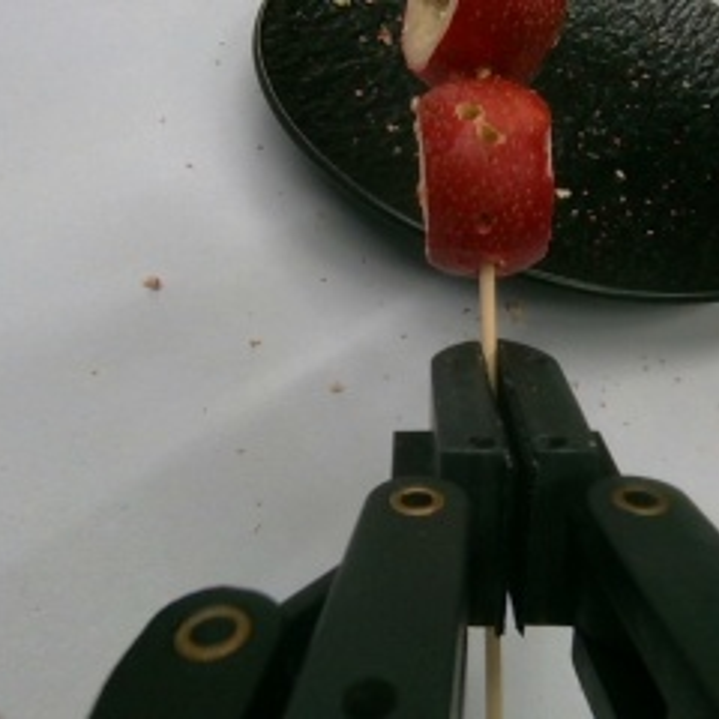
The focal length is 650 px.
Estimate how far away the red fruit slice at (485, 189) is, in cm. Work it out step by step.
True size ≈ 2.6 cm
Endpoints: (480, 79), (489, 261)
Apparent size = √((489 − 480)² + (261 − 79)²) = 182 px
Distance from the camera = focal length × true size / apparent size = 650 × 2.6 / 182 = 9.3 cm
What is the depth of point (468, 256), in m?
0.10
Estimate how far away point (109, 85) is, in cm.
21.2
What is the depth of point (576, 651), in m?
0.08
